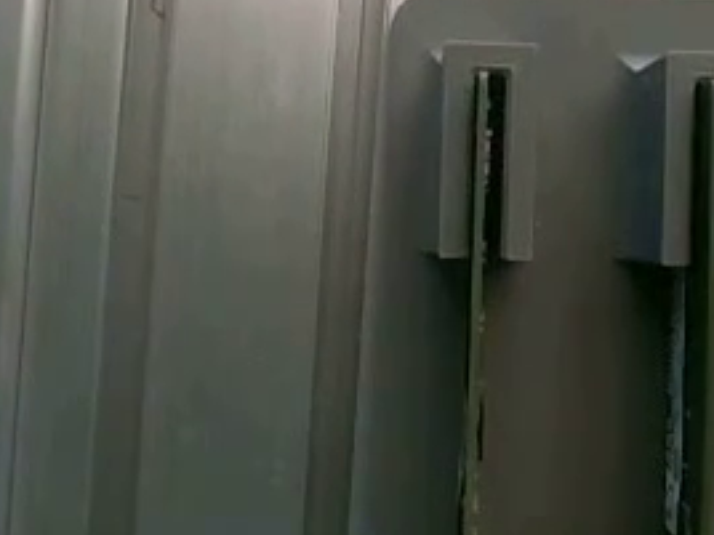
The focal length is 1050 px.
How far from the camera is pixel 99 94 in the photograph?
19.8 centimetres

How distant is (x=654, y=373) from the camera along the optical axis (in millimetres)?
190

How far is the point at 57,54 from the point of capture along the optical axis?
0.198 m

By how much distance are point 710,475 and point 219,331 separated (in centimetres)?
9.0

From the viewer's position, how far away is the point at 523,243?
16.9cm

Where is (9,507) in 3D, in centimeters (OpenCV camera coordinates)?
(-6.4, 4.4, 20.1)

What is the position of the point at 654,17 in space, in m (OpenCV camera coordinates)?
(0.055, -0.047, 0.189)

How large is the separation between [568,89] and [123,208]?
0.281 feet

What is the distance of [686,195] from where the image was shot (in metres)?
0.168

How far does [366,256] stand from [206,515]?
0.056 m

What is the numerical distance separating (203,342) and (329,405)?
1.03 inches

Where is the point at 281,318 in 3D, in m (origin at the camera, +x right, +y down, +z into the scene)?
(-0.014, 0.009, 0.198)

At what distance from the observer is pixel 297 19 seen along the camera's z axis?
196 mm

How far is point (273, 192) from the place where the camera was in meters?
0.197

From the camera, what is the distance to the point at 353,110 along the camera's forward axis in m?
0.197

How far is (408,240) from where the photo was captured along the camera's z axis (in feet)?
0.637

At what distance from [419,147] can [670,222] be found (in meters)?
0.048
